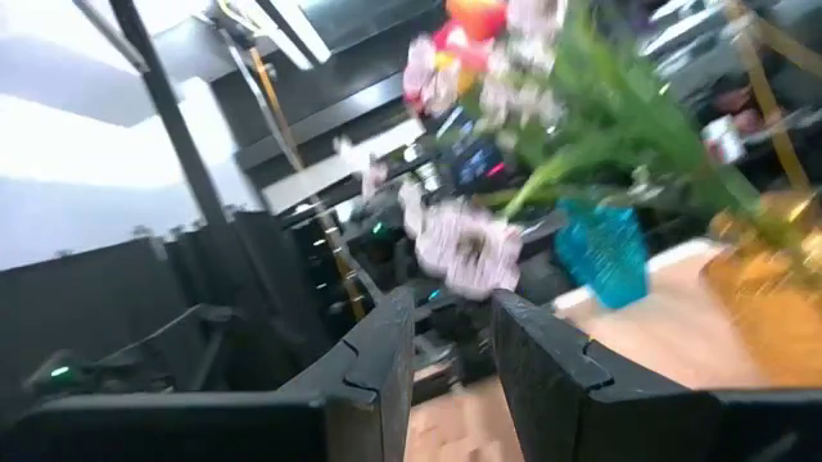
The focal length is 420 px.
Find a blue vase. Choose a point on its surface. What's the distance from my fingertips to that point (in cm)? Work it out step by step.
Where the fingertips would meet: pixel (459, 302), depth ≈ 10.9 cm
Blue vase: pixel (600, 245), depth ≈ 44.1 cm
Ahead = object depth - fingertip depth = 44.1 - 10.9 = 33.2 cm
Right of the fingertips ≈ 18.2 cm
Down from the fingertips ≈ -0.3 cm
Straight-line distance = √(ahead² + right² + down²) = √(33.2² + 18.2² + (-0.3)²) = 37.9 cm
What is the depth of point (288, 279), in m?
2.982
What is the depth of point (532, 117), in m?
0.225
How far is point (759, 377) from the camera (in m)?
0.254
